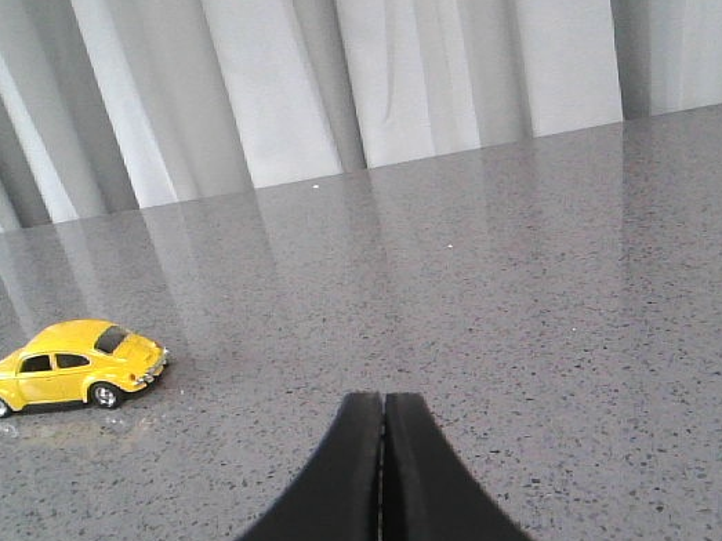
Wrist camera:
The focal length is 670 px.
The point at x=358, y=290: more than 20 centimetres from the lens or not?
yes

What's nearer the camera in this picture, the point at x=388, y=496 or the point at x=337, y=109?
the point at x=388, y=496

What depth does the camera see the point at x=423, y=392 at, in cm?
33.9 centimetres

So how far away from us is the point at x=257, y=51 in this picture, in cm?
72.4 centimetres

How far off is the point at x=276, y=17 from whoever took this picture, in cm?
70.5 centimetres

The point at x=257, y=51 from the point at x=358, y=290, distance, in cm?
37.2 centimetres

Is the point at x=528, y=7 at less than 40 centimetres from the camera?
no

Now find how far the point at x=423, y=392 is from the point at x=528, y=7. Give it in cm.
46.8 centimetres

